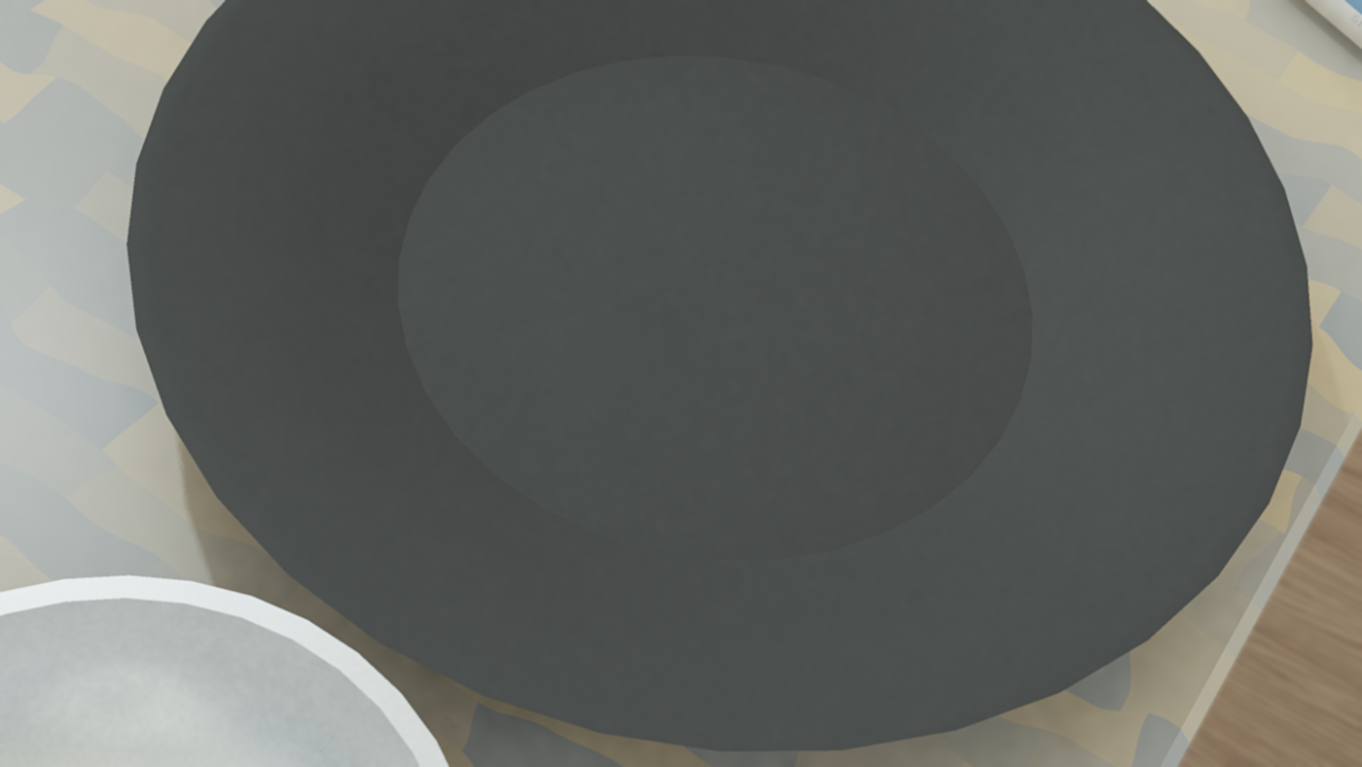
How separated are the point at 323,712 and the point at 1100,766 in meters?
0.10

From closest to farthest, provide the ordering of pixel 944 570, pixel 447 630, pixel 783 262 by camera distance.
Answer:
pixel 447 630
pixel 944 570
pixel 783 262

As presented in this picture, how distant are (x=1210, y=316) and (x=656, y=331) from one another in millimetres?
80

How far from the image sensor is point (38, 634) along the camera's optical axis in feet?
0.85

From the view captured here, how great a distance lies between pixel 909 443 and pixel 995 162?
0.06 metres

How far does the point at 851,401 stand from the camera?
309mm

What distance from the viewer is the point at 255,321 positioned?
11.59 inches

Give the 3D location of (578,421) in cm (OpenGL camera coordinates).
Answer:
(-1.4, -0.5, -30.2)

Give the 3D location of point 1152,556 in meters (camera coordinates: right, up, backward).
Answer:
(0.062, -0.023, -0.282)

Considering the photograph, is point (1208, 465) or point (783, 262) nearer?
point (1208, 465)

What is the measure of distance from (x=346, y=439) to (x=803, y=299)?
0.240 feet

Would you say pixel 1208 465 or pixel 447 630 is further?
pixel 1208 465

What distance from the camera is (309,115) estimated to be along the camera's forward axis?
0.32 metres

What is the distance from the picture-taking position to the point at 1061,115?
0.34 m

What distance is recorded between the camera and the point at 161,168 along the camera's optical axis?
301 mm

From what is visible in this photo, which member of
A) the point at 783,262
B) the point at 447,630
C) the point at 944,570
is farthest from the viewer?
the point at 783,262

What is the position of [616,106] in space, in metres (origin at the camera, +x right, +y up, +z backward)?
(-0.010, 0.044, -0.338)

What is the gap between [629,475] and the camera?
29.8cm

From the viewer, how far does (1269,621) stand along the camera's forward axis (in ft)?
3.81

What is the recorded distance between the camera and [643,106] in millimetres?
339

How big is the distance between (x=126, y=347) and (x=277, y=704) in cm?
7.0

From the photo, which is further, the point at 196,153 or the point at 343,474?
the point at 196,153

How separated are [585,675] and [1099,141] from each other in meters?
0.13
